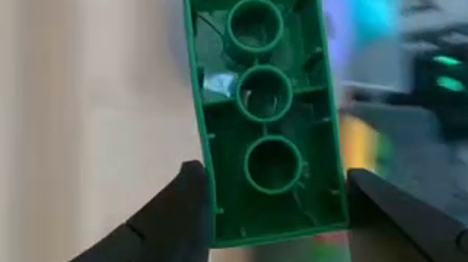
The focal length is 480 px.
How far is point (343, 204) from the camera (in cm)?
10.3
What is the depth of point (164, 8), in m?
0.30
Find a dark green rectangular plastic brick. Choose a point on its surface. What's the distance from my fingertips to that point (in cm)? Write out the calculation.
Where the fingertips would meet: at (282, 186), depth ~ 10.9 cm
Dark green rectangular plastic brick: at (255, 29), depth ~ 11.3 cm
Forward = object depth - fingertip depth = 11.3 - 10.9 = 0.4 cm
Right of the fingertips ~ -0.6 cm
Down from the fingertips ~ -3.6 cm
Total distance = sqrt(forward**2 + right**2 + down**2) = sqrt(0.4**2 + (-0.6)**2 + (-3.6)**2) = 3.7 cm
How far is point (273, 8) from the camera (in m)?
0.11
